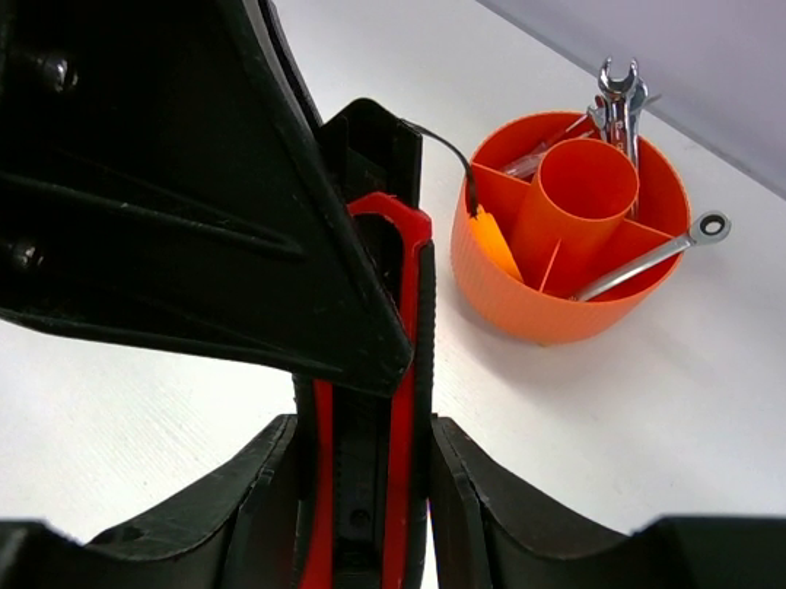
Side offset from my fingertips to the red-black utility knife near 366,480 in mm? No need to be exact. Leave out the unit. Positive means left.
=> -1
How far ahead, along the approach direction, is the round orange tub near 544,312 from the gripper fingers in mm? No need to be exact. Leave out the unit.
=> 179
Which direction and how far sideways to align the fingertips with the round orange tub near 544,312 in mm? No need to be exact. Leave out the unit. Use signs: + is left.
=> -116
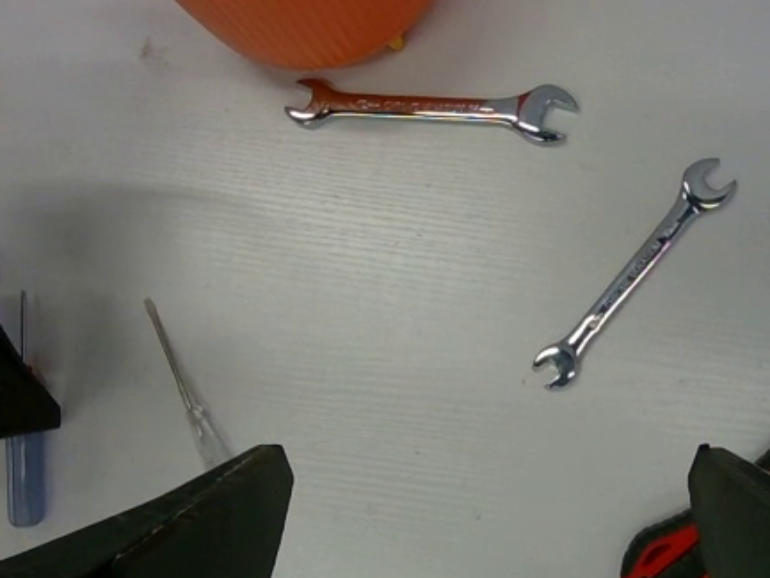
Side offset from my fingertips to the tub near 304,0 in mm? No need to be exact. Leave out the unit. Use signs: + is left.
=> 75
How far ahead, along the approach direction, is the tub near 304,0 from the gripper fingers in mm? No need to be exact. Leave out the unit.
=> 217
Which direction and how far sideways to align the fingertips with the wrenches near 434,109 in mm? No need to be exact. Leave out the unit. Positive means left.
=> 27
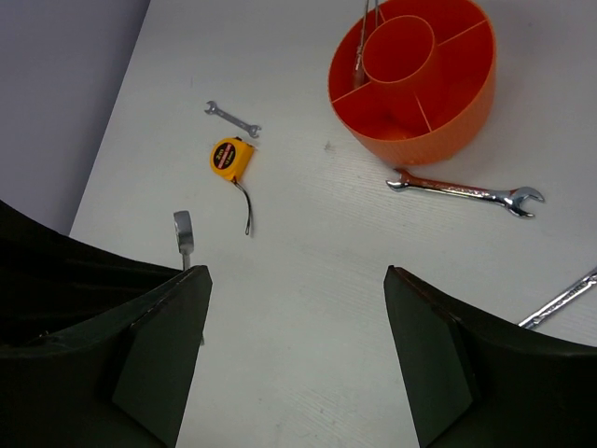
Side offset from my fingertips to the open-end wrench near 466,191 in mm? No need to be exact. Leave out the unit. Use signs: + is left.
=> -172
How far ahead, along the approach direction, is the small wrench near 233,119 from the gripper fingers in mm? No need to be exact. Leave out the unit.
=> 387
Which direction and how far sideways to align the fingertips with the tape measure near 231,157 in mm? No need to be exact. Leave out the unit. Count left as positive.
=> 89
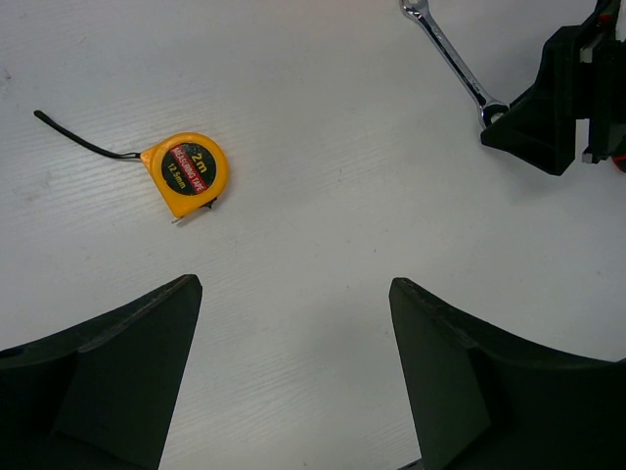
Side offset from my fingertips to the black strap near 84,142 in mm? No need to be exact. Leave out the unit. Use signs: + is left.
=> 166
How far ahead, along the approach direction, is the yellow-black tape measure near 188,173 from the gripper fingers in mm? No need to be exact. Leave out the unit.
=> 138
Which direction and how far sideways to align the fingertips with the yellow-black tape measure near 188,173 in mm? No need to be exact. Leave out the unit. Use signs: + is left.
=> 86
